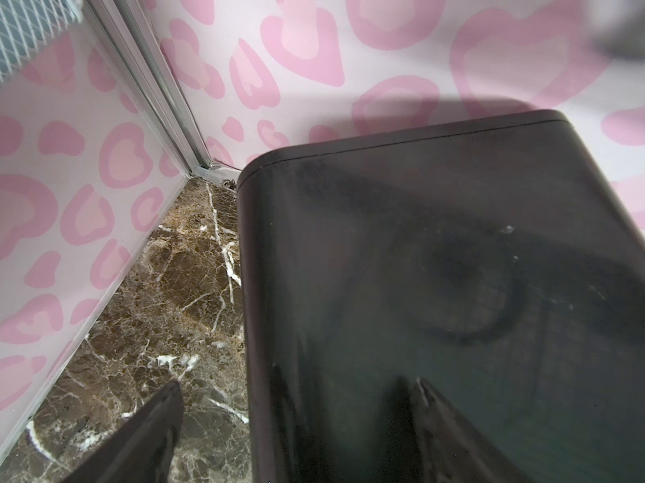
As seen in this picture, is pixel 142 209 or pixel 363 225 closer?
pixel 363 225

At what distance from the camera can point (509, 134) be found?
150 millimetres

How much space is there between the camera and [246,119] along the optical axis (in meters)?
0.299

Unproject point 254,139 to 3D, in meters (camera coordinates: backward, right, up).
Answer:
(-0.319, -0.083, 0.115)

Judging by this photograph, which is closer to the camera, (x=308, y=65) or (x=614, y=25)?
(x=614, y=25)

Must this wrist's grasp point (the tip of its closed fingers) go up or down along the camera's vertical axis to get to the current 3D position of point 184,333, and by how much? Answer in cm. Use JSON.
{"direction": "down", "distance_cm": 4.0}

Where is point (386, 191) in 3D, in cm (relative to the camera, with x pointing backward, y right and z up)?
(-13.4, 2.9, 2.2)

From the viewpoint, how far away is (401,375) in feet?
0.324

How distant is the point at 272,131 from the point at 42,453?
375 mm

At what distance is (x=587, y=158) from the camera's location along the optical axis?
0.148 meters

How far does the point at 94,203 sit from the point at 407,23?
33.5 cm

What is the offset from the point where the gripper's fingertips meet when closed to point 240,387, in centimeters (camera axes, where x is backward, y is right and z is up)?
(-16.2, -7.0, -8.3)

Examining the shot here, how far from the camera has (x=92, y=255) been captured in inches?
11.53

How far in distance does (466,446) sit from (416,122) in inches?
8.36

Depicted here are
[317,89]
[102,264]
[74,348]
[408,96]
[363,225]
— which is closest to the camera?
[363,225]

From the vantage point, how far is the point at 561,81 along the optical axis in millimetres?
172

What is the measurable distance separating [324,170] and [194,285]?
0.740ft

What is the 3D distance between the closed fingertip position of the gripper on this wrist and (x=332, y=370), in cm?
1.6

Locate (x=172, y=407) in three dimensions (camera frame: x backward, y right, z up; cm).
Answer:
(-7.8, -4.6, -4.7)

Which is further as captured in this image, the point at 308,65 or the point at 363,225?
the point at 308,65

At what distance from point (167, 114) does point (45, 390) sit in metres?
0.306

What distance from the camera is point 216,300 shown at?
0.285 meters

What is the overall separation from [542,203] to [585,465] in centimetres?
9.4

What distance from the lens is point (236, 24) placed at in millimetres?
214

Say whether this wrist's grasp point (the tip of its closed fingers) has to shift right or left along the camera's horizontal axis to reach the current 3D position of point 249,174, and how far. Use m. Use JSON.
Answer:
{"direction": "left", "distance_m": 0.028}

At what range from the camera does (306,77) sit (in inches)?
9.09

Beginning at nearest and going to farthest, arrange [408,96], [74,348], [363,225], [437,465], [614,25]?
[437,465] → [363,225] → [614,25] → [408,96] → [74,348]
